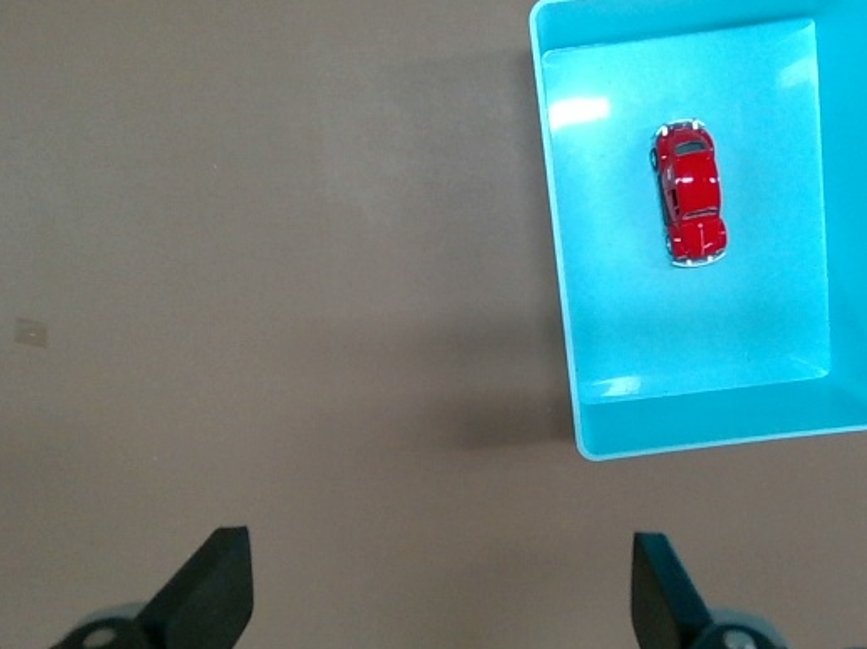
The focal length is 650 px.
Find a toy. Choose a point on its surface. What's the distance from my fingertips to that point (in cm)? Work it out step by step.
Where the fingertips would meet: pixel (447, 549), depth: about 16.4 cm
Toy: pixel (681, 155), depth: about 49.8 cm
Forward = object depth - fingertip depth = 49.8 - 16.4 = 33.4 cm
Right of the fingertips: about 15.8 cm
Down from the fingertips: about -18.1 cm
Distance = sqrt(forward^2 + right^2 + down^2) = sqrt(33.4^2 + 15.8^2 + (-18.1)^2) = 41.1 cm
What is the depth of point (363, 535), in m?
0.592
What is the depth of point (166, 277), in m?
0.558
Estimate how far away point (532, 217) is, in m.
0.542
